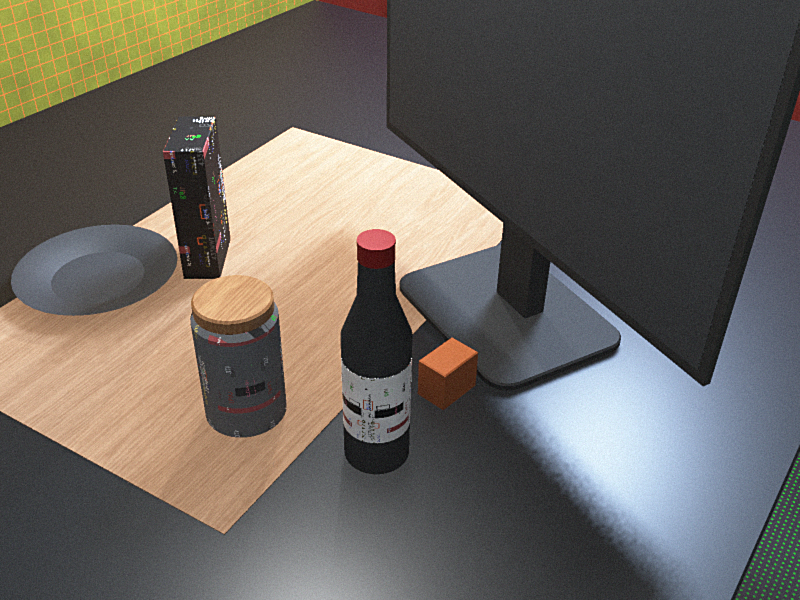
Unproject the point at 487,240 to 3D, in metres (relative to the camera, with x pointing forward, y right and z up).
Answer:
(1.091, 0.110, 0.075)

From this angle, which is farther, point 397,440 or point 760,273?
point 760,273

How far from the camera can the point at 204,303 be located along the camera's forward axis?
748mm

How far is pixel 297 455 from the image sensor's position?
2.613ft

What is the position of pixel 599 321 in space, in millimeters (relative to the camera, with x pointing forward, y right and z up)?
(946, 217, -23)

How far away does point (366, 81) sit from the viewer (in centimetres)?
149.0

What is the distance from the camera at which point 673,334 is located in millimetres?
727

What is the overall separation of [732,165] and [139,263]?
687 millimetres

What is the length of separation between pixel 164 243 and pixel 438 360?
402mm

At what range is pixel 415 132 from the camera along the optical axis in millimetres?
1027

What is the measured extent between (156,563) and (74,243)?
0.489 metres

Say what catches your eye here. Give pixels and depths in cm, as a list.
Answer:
- block (447, 373): 82.3 cm
- bottle (376, 362): 70.2 cm

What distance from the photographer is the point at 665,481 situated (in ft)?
2.556

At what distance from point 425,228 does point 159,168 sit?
40.3 centimetres

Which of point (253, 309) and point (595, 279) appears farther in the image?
point (595, 279)

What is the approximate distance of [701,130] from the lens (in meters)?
0.636

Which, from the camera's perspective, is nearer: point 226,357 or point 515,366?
point 226,357

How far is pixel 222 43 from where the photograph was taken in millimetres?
1623
